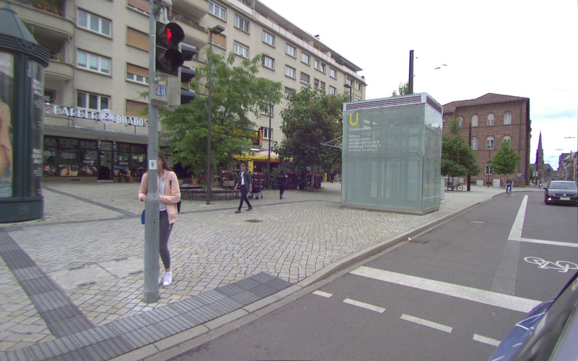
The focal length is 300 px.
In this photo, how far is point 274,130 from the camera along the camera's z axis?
121ft

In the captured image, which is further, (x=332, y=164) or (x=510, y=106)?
(x=510, y=106)

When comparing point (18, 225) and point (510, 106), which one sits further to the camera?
point (510, 106)

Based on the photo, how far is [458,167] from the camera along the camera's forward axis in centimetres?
3192

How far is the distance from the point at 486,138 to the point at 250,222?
68.5 metres

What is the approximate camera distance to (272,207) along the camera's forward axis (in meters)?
12.7

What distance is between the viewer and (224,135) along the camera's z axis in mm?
13554

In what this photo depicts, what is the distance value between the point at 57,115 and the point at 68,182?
14.1ft

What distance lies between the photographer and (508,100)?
59047mm

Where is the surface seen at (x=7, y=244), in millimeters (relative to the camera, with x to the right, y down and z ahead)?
(-5132, 1201, 5528)

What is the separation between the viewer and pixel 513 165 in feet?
156

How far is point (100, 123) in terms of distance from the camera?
22.1 m

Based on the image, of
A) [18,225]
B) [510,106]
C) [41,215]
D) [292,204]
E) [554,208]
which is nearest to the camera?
[18,225]

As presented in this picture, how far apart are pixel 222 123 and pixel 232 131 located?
1.32m

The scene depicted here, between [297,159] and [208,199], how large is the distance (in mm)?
10028

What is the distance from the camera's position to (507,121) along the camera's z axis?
60191mm

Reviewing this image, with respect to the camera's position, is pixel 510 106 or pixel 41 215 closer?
pixel 41 215

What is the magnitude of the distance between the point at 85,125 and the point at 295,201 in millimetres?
16774

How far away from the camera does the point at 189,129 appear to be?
14.8 m

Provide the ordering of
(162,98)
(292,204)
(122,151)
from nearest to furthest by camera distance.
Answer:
(162,98) → (292,204) → (122,151)

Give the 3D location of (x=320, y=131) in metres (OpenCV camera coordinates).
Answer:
(2.41, -2.99, 20.31)

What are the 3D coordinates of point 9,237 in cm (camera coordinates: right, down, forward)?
(-558, 118, 605)

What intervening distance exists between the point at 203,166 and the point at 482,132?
6601cm
